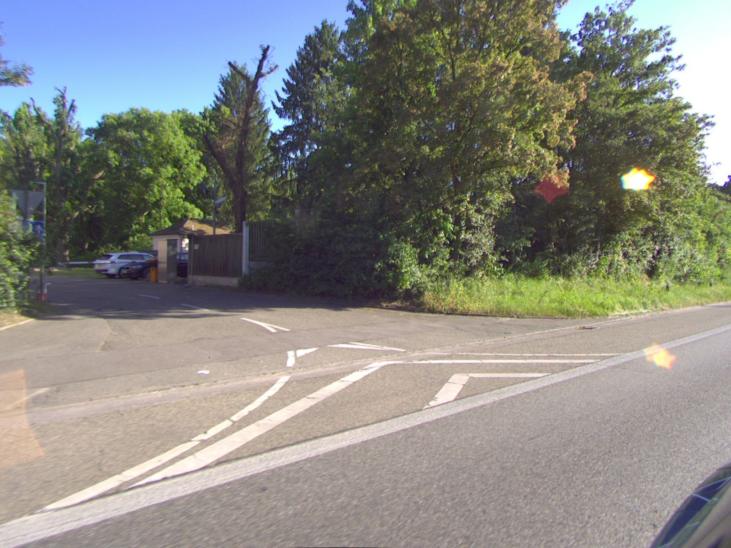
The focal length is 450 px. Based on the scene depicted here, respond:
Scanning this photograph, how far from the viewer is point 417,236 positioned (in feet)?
51.5

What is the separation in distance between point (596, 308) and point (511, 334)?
6595 millimetres

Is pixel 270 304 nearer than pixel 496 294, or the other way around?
pixel 270 304

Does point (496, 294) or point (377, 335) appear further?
point (496, 294)

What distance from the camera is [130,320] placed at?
1001cm

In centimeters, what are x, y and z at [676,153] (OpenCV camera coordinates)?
(1382, -517, 2099)

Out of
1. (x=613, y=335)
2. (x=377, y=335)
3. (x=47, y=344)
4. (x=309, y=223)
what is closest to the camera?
(x=47, y=344)

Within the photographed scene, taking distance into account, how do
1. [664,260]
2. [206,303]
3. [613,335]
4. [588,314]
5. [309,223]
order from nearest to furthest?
1. [613,335]
2. [206,303]
3. [309,223]
4. [588,314]
5. [664,260]

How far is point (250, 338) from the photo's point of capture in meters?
8.91

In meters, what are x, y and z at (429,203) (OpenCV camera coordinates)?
(2.40, -2.59, 17.40)

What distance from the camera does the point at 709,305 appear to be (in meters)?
22.2

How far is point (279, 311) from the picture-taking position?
12291mm

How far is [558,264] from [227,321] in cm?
1960

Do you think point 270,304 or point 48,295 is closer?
point 270,304

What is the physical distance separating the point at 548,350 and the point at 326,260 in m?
7.77

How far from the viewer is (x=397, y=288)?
14788 millimetres

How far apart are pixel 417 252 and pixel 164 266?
1178 centimetres

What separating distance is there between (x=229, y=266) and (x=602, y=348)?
13.3 metres

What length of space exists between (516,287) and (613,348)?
8.17 metres

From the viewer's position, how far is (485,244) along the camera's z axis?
16.7 meters

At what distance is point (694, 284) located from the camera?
28.1 m

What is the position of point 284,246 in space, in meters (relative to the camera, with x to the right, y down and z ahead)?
(-2.79, -0.90, 15.50)

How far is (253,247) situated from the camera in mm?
17394
